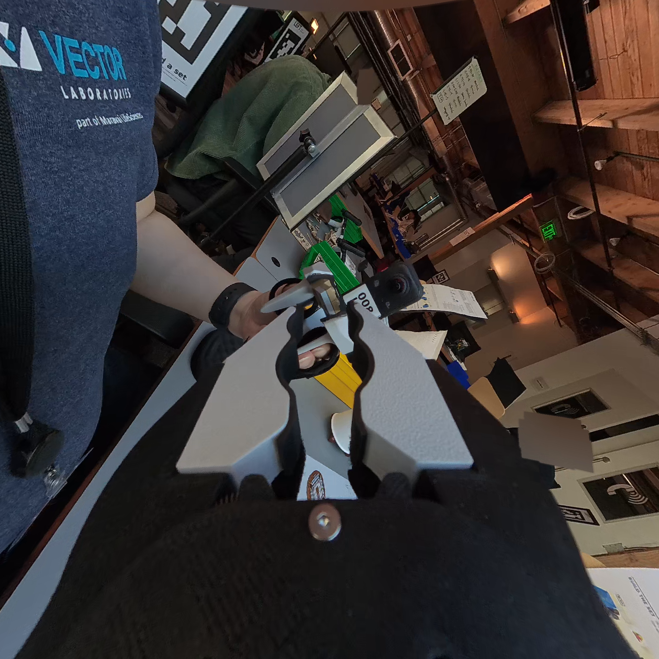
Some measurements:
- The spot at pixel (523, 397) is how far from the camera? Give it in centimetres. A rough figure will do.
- About 475 cm.
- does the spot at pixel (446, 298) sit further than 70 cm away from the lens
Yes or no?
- yes
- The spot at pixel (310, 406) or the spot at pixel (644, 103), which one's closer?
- The closer one is the spot at pixel (310, 406).
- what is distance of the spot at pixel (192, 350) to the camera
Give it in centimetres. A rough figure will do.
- Its depth is about 43 cm.
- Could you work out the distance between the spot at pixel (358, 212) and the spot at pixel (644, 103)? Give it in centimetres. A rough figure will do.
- Estimated: 323 cm.
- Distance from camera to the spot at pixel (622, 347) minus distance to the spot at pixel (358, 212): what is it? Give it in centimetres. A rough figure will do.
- By about 216 cm.
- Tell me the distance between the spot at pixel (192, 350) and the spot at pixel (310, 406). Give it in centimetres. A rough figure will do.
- That's roughly 28 cm.
